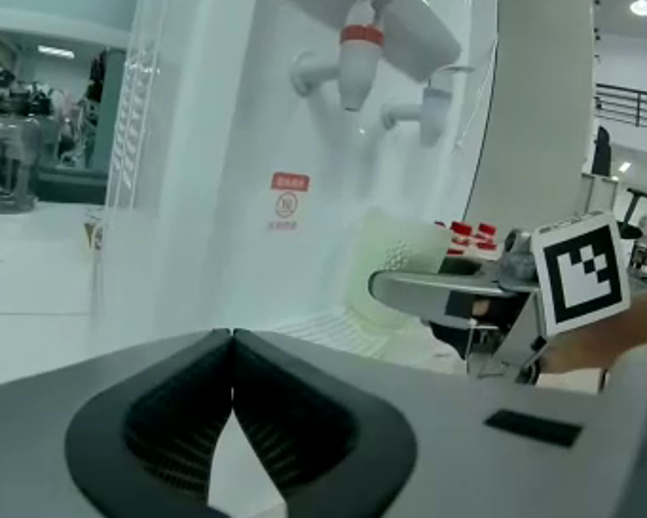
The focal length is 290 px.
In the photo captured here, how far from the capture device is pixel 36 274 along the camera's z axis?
261 mm

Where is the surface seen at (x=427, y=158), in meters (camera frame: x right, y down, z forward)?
(0.117, -0.102, 0.307)

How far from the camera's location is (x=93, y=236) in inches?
13.57

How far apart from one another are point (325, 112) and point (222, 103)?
10.3 cm

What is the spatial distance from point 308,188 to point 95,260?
33.3 cm

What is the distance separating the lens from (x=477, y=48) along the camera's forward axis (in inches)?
42.29

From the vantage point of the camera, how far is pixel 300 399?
84 mm

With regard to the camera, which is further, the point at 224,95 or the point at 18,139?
the point at 18,139

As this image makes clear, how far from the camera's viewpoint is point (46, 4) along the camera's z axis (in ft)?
0.862

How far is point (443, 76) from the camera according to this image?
0.683 ft

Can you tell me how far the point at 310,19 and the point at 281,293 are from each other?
0.203m

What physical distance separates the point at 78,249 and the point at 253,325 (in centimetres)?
31.9

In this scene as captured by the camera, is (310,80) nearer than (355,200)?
Yes

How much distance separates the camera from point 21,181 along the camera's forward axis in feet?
0.994

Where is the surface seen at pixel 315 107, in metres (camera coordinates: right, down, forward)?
(-0.001, -0.104, 0.185)

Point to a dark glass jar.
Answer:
(2, 160)

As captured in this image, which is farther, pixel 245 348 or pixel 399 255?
pixel 399 255

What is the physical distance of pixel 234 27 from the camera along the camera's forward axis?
0.095m
